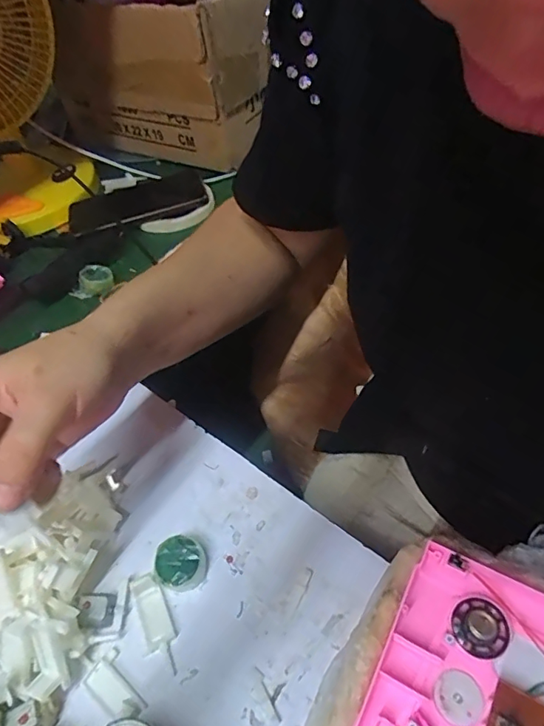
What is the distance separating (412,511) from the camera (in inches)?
15.78

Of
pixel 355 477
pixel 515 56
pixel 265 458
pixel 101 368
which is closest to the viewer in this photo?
pixel 515 56

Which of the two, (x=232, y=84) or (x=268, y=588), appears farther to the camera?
(x=232, y=84)

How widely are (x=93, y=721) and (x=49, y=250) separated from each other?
46.3cm

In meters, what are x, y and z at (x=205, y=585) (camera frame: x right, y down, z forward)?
(-0.044, 0.148, 0.325)

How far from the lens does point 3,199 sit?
2.043 ft

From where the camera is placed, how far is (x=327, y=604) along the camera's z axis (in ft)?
1.012

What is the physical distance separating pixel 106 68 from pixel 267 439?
80.1 cm

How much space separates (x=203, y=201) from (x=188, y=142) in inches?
3.99

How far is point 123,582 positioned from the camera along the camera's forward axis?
0.327 meters

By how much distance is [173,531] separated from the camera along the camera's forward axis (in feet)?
1.161

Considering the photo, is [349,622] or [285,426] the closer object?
[349,622]

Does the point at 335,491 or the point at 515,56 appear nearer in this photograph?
the point at 515,56

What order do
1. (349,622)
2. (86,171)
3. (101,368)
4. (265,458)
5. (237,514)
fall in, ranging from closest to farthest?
(101,368)
(349,622)
(237,514)
(86,171)
(265,458)

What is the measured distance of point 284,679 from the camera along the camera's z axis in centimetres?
28.6

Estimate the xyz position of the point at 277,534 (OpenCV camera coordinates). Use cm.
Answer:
(0.4, 11.9, 34.1)

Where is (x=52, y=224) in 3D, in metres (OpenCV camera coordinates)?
(-0.272, -0.172, 0.609)

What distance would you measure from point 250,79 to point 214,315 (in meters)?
0.382

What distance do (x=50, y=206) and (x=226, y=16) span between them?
30.0 cm

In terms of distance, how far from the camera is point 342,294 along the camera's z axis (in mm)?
943

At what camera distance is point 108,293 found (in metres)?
0.518

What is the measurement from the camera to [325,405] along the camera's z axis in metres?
1.040

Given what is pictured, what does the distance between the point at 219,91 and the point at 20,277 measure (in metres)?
0.303
